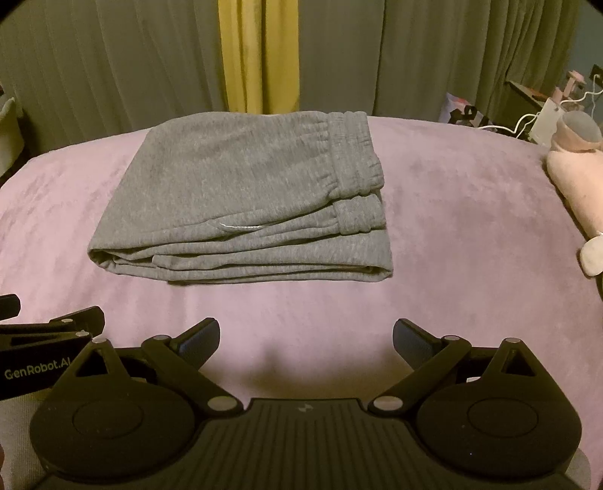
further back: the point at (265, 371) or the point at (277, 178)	the point at (277, 178)
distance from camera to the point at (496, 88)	40.9 in
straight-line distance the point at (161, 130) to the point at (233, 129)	4.8 in
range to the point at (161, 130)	14.5 in
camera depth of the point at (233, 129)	14.5 in
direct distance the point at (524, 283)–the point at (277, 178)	13.8 in
